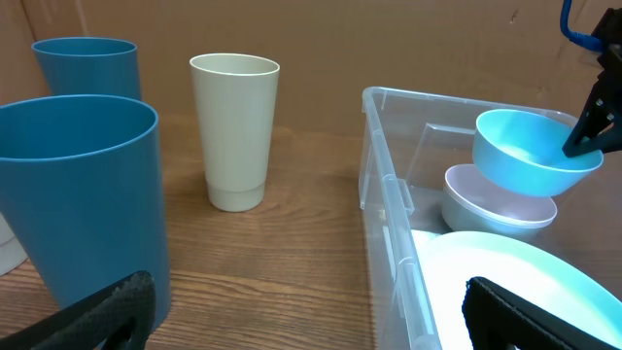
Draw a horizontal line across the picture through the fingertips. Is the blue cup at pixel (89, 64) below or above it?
In the picture, the blue cup at pixel (89, 64) is above the fingertips.
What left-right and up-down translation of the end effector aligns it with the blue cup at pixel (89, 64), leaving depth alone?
Needs 20.6 centimetres left and 3.7 centimetres up to point at the blue cup at pixel (89, 64).
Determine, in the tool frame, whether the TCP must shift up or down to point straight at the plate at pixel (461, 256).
In the end effector's frame, the vertical direction toward the plate at pixel (461, 256) is down.
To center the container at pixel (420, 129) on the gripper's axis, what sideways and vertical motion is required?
To line the gripper up with the container at pixel (420, 129) in its own frame, it should move 14.7 centimetres right and 6.0 centimetres down.
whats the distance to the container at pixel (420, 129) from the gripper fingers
Looks like 37.7 centimetres.
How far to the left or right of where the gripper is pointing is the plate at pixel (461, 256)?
Should be 15.1 centimetres right.
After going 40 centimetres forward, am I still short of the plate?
no
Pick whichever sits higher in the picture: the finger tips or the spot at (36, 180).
In the picture, the spot at (36, 180) appears higher than the finger tips.
